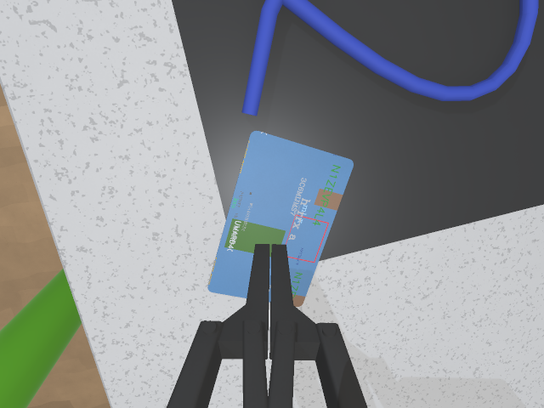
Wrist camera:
Depth-wise, of the point at (454,53) and the point at (274,19), the nearer is the point at (274,19).
The card at (280,212) lies at roughly 15 centimetres from the camera.
Of the point at (472,293) and the point at (198,132), the camera is farther from the point at (472,293).
When the point at (63,85) and the point at (484,283) are compared by distance to the camera, the closer is the point at (63,85).
The camera is separated from the point at (105,42) by 12 centimetres.
